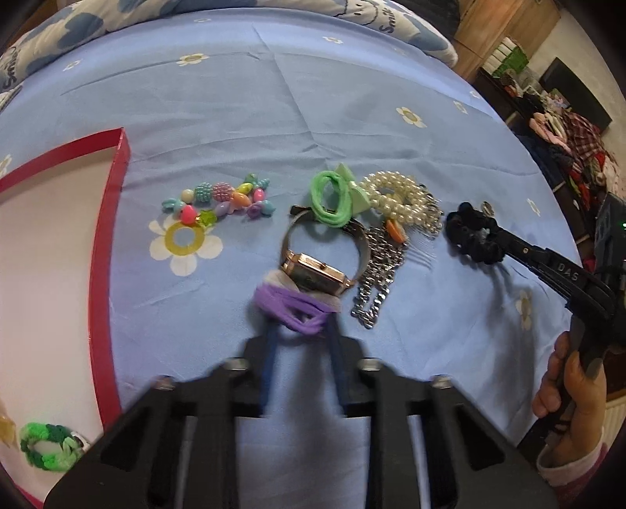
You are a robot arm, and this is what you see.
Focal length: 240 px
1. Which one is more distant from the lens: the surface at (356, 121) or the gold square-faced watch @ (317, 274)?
the surface at (356, 121)
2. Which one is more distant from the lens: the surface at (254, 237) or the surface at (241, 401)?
the surface at (254, 237)
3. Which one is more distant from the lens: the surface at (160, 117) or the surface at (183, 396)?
the surface at (160, 117)
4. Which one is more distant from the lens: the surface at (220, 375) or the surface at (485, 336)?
the surface at (485, 336)
